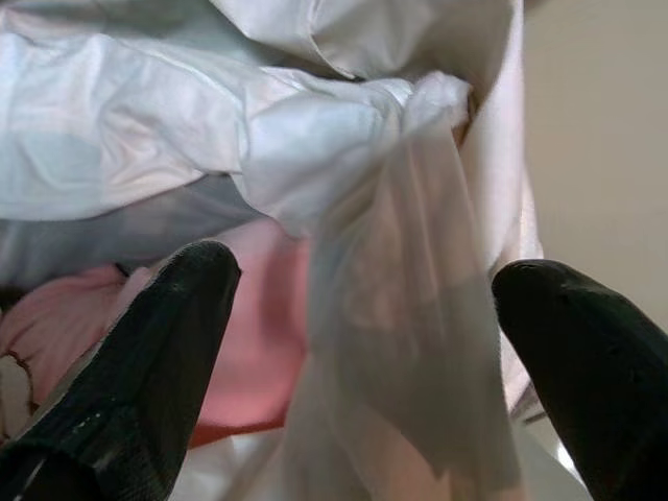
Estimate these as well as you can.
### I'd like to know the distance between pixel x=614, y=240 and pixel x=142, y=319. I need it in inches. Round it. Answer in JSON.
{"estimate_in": 15}

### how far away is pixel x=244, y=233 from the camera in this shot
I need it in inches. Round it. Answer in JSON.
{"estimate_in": 10}

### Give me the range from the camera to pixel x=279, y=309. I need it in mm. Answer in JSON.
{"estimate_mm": 223}

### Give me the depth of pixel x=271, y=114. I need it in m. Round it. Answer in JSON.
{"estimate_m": 0.22}

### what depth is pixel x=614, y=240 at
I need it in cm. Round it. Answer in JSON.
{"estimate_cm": 34}

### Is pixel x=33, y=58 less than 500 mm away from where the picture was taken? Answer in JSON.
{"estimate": true}

